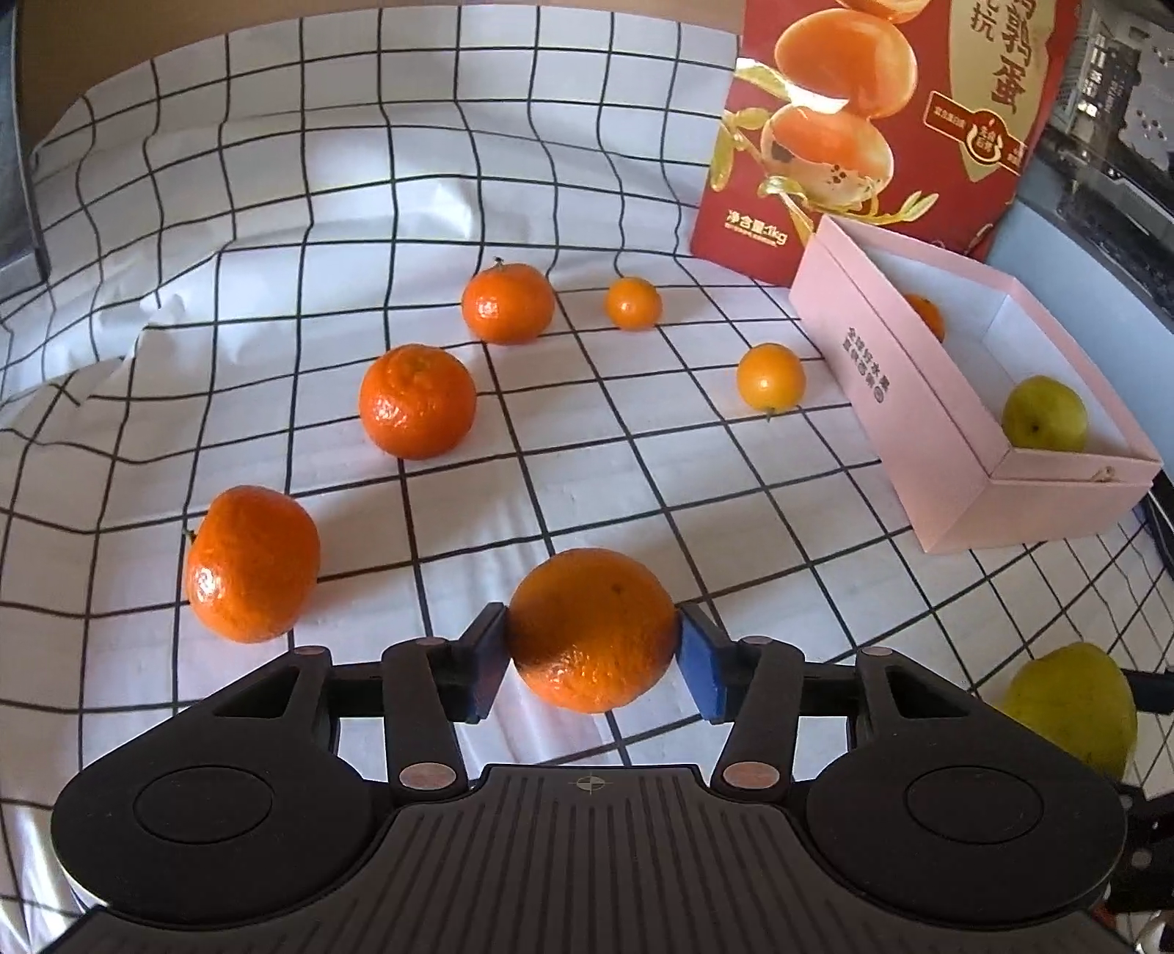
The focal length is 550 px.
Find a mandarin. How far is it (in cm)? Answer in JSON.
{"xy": [593, 627], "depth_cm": 12.5}
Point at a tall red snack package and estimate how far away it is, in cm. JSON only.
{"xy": [866, 124], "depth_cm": 24.4}
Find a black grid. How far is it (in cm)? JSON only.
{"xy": [587, 456], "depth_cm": 22.1}
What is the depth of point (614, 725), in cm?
15.4
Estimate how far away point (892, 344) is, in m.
0.227
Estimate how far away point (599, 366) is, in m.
0.259
